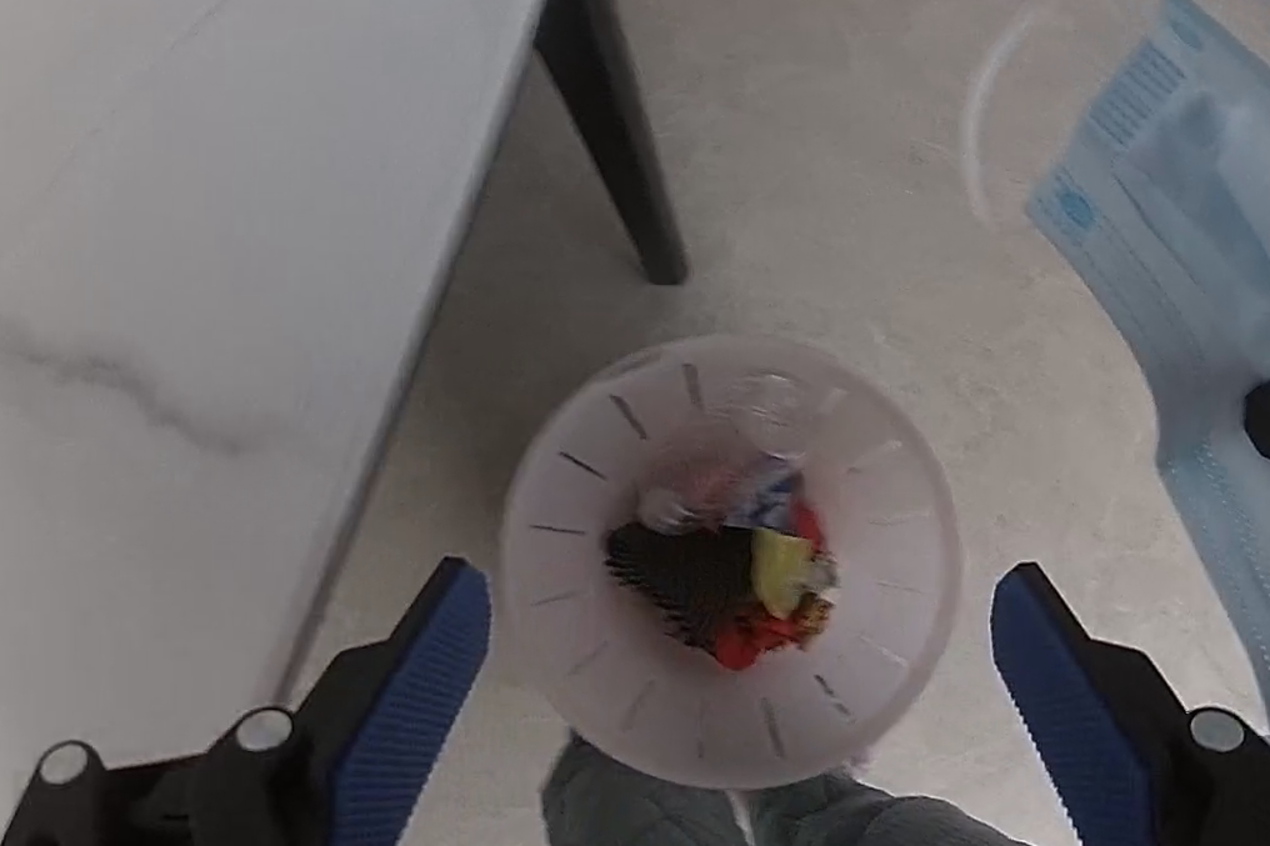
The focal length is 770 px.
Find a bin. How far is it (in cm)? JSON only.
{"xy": [551, 559], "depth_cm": 45.9}
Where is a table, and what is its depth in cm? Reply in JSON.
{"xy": [126, 221], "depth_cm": 20.2}
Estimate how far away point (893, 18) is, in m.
1.08
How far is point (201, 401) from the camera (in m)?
0.19
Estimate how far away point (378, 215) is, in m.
0.20
